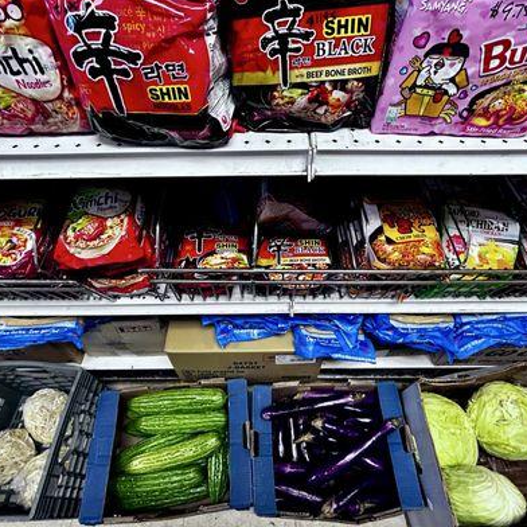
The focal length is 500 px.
<question>Relative to the spot at x=120, y=307, how far back does the eggplant at x=311, y=406 sit?
1. 24 centimetres 2. 14 centimetres 3. 39 centimetres 4. 65 centimetres</question>
<answer>2.</answer>
<question>How far would I have to move to get from the spot at x=285, y=2 to the eggplant at x=311, y=406 in a straight line?
1. 44 centimetres 2. 78 centimetres 3. 25 centimetres</question>
<answer>2.</answer>
<question>I'm trying to tell which is farther from the camera, the blue snack bag at x=31, y=332 or the spot at x=124, y=261.
1. the blue snack bag at x=31, y=332 2. the spot at x=124, y=261</question>
<answer>1.</answer>
<question>Of the brown cardboard box at x=234, y=356 and the spot at x=285, y=2, which sits deeper in the scene?
1. the spot at x=285, y=2 2. the brown cardboard box at x=234, y=356</question>
<answer>2.</answer>
<question>What is the distance between the brown cardboard box at x=234, y=356 and the pile of cucumbers at x=174, y=451, measured point to point?
1. 13 centimetres 2. 42 centimetres 3. 23 centimetres</question>
<answer>3.</answer>
<question>What's the depth of the pile of cucumbers at x=174, y=451 in this frame?
1. 53 centimetres 2. 102 centimetres</question>
<answer>2.</answer>
<question>what depth is the spot at x=504, y=234 at
1. 140 centimetres 2. 224 centimetres 3. 88 centimetres 4. 358 centimetres</question>
<answer>3.</answer>
